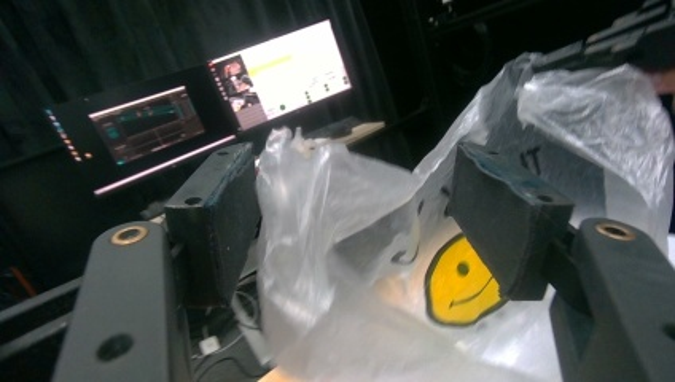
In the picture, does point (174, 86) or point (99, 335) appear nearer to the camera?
point (99, 335)

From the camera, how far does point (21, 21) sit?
4.838 ft

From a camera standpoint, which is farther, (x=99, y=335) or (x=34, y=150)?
(x=34, y=150)

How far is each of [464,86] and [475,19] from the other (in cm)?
26.1

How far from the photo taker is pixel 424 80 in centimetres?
146.0

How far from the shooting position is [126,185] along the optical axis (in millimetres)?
1382

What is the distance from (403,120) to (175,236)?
1.384 metres

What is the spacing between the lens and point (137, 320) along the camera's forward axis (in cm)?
5.4

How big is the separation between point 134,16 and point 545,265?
2.094 metres

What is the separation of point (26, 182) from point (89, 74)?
560mm

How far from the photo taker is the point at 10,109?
148.9 centimetres

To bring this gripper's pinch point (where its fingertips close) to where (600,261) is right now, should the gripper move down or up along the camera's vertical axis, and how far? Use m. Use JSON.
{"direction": "down", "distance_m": 0.018}

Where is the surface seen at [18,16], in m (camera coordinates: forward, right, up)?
(1.470, -1.362, 0.746)

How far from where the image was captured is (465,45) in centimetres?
138.9

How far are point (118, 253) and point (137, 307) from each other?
18 millimetres

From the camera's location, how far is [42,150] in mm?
1516

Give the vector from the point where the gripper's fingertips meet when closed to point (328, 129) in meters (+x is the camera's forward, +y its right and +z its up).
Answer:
(1.530, -0.049, 0.289)

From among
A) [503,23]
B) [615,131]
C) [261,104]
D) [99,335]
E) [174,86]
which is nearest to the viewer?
[99,335]

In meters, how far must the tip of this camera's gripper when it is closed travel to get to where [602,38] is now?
0.332

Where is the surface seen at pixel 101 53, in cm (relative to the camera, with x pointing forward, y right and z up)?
(162.1, -112.1, 65.6)

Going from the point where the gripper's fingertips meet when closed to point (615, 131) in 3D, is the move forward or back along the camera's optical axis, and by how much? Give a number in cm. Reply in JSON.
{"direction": "forward", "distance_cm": 13.9}

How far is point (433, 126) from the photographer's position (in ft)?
4.887

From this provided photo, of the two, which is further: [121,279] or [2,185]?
[2,185]

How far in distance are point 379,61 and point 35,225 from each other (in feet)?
5.677

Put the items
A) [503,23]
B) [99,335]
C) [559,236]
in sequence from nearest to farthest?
1. [99,335]
2. [559,236]
3. [503,23]

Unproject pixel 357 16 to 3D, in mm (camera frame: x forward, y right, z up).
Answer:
(1625, 91, 827)

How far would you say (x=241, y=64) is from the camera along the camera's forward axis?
154.5 cm
